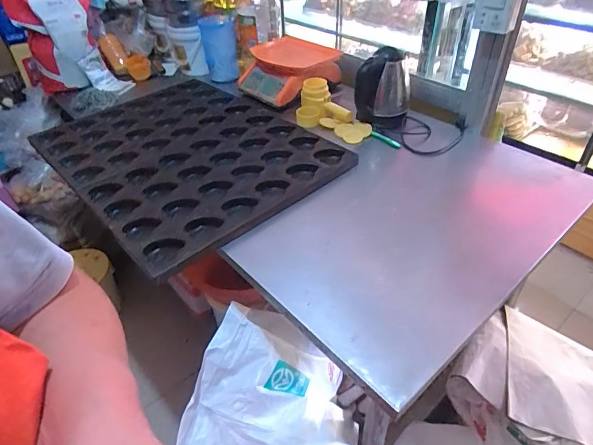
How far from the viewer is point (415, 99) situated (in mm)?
1293

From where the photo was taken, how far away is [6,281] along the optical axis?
0.278 meters

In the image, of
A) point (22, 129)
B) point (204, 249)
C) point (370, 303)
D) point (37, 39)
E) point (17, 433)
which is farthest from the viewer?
point (22, 129)

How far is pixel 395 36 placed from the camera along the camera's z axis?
215.5cm

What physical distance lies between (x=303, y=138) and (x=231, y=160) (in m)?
0.215

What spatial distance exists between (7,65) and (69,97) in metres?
0.292

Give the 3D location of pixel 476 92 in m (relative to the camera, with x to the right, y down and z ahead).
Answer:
(0.543, -0.393, 1.230)

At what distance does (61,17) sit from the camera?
141.5cm

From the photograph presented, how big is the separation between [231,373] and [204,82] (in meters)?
1.086

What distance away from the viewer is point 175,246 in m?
0.853

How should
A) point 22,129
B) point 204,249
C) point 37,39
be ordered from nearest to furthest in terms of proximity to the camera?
point 204,249, point 37,39, point 22,129

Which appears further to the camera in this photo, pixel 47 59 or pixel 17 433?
pixel 47 59

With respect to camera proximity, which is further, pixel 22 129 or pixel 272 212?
pixel 22 129

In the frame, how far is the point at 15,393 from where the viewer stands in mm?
230

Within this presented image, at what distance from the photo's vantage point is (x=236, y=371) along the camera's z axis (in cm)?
86.8

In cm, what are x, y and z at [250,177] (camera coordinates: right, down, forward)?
(-12.0, -11.9, 106.7)

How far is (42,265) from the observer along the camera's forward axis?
0.992ft

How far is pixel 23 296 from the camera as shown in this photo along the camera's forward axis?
28.9 centimetres

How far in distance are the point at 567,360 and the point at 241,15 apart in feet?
5.017

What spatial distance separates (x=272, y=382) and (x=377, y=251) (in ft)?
1.195

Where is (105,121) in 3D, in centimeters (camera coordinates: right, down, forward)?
(-62.9, -33.3, 134.0)

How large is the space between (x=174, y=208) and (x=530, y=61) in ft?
5.920

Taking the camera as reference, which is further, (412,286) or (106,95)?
(106,95)
